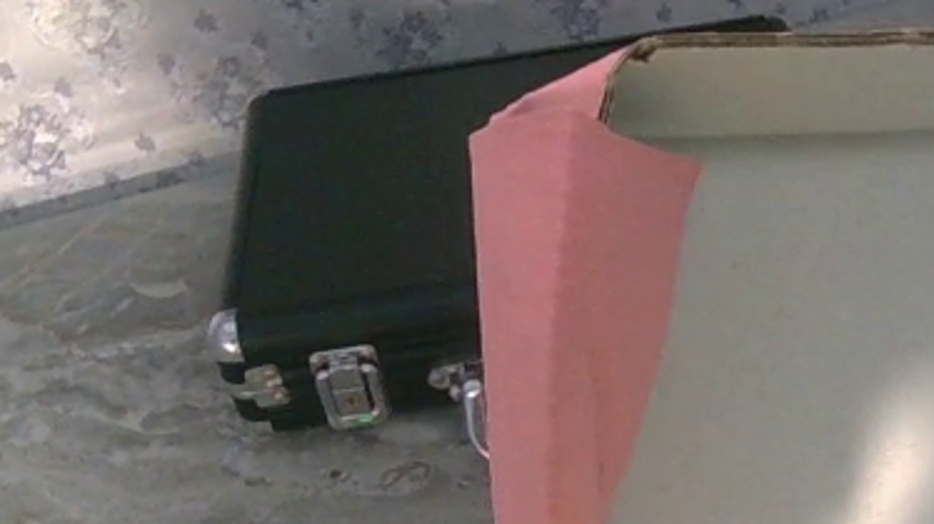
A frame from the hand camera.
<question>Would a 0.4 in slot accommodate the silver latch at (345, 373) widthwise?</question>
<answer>nope</answer>
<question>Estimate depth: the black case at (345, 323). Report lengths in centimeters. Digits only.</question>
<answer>38.5</answer>
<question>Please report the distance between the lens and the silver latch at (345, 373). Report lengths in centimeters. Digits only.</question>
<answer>38.9</answer>
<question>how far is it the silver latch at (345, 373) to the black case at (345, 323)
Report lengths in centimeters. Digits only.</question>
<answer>2.0</answer>
